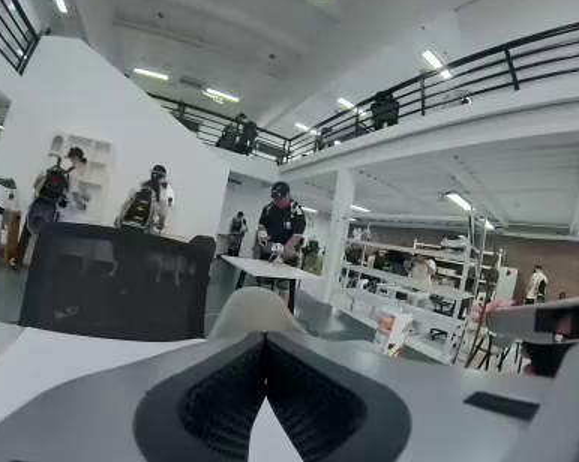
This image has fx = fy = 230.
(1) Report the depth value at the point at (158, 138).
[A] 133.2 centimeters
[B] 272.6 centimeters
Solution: [B]
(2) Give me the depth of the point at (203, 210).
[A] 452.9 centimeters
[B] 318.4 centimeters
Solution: [B]
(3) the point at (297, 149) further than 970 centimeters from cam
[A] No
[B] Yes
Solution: [A]
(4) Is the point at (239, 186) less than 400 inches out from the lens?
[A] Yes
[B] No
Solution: [A]
